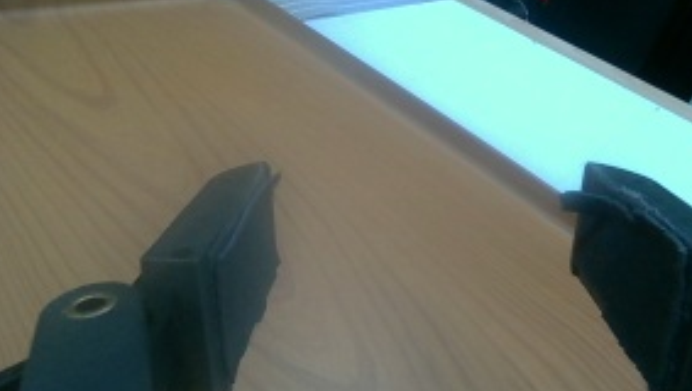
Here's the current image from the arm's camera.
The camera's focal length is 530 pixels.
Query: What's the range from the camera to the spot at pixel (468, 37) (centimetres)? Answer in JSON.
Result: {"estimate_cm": 43}
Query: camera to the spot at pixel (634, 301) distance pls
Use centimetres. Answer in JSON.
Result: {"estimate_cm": 8}
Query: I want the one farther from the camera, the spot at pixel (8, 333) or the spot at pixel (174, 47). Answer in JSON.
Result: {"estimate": "spot at pixel (174, 47)"}
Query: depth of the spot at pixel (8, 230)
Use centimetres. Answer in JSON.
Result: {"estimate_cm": 19}
